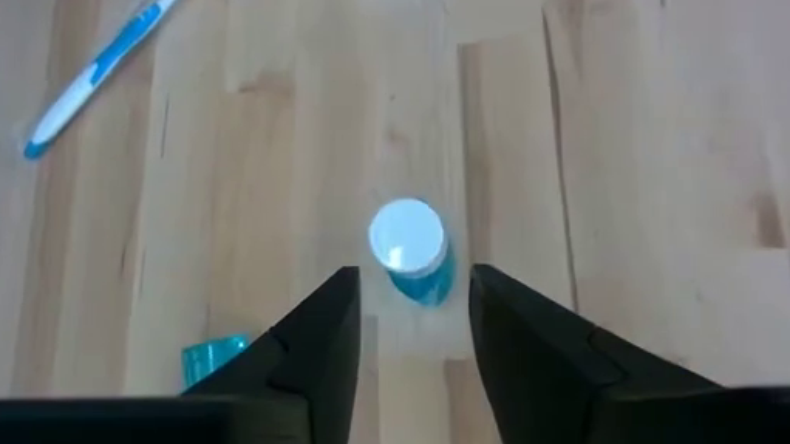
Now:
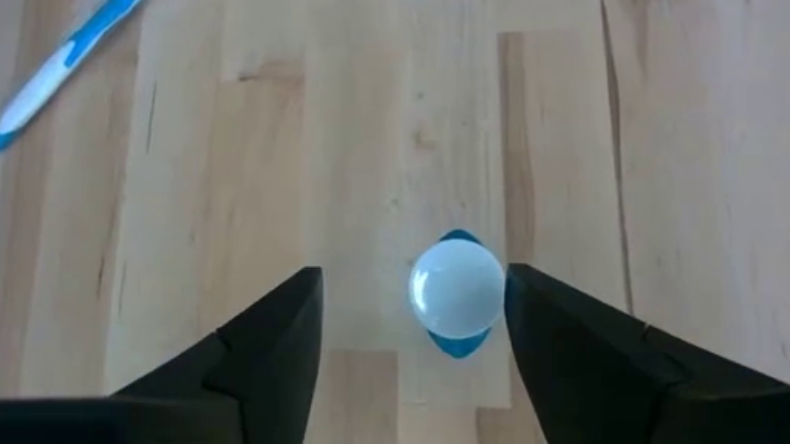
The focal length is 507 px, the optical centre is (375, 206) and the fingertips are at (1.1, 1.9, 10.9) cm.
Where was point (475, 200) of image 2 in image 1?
[440, 185]
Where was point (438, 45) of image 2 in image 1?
[407, 56]
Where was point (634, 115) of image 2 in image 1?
[572, 110]
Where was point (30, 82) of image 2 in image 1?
[60, 99]
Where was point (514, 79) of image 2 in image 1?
[471, 82]
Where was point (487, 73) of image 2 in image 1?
[449, 78]
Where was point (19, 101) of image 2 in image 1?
[51, 115]
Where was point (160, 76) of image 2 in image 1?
[172, 90]
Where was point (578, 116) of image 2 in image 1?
[526, 112]
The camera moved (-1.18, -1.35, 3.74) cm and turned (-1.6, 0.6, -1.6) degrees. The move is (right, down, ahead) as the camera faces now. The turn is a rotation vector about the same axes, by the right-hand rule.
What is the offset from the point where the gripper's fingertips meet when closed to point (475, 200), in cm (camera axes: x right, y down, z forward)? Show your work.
Match in image 1: (440, 185)
Lens distortion: small
With the camera's turn undone = (440, 185) rotated by (1.6, -0.6, 1.6) degrees = (435, 173)
Parallax in x = 435 - 475 = -40 px
Pixels from centre = 435 - 375 = 60 px
Depth = (focal length · move right - pixels from centre · move ahead) / parallax = (507 · (-1.18) - 60 · 3.74) / (-40) = (-598.26 - 224.4) / (-40) = -822.66 / (-40) = 20.6 cm
Right of the camera = (x - centre x) · depth / focal length = (475 - 375) · 20.6 / 507 = 4.1 cm
Down from the camera = (y - centre y) · depth / focal length = (200 - 206) · 20.6 / 507 = -0.2 cm
From the fingertips = (right, down, depth) - fingertips = (4.1, -0.2, 20.6) - (1.1, 1.9, 10.9) = (3.0, -2.1, 9.7) cm
Between the fingers? no
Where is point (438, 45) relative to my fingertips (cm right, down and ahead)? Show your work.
Match in image 1: (407, 56)
Lens distortion: small
With the camera's turn undone = (407, 56) rotated by (1.6, -0.6, 1.6) degrees = (406, 41)
Parallax in x = 406 - 438 = -32 px
Pixels from centre = 406 - 375 = 31 px
Depth = (focal length · move right - pixels from centre · move ahead) / parallax = (507 · (-1.18) - 31 · 3.74) / (-32) = (-598.26 - 115.94) / (-32) = -714.2 / (-32) = 22.3 cm
Right of the camera = (x - centre x) · depth / focal length = (438 - 375) · 22.3 / 507 = 2.8 cm
Down from the camera = (y - centre y) · depth / focal length = (45 - 206) · 22.3 / 507 = -7.1 cm
From the fingertips = (right, down, depth) - fingertips = (2.8, -7.1, 22.3) - (1.1, 1.9, 10.9) = (1.7, -9.0, 11.4) cm
Between the fingers? no
